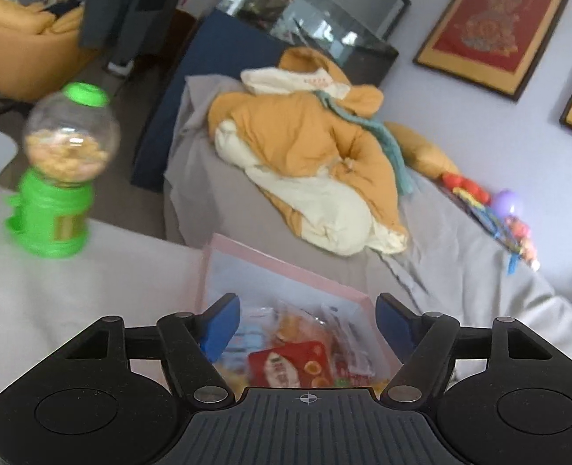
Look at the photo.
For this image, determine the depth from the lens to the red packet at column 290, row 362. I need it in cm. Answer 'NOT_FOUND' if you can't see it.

About 25.4 centimeters.

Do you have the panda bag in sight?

No.

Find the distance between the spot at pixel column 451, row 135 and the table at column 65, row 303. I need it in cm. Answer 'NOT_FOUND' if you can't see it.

About 142.9 centimeters.

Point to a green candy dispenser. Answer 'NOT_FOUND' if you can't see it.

column 57, row 176

